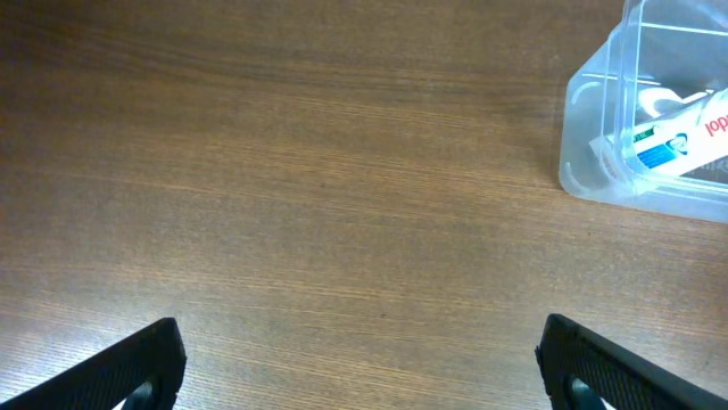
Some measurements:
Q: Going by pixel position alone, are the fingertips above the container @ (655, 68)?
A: No.
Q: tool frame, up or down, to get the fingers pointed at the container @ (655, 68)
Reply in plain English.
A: In gripper coordinates, the vertical direction toward the container @ (655, 68) is up.
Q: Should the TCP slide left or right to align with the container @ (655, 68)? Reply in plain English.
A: To reach the container @ (655, 68), the hand has to go right.
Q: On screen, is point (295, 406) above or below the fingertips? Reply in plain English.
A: Point (295, 406) appears below the fingertips in the camera image.
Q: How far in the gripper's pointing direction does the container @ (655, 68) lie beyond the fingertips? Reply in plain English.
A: The forward distance from the fingertips along the gripper's pointing direction to the container @ (655, 68) is 24.9 cm.
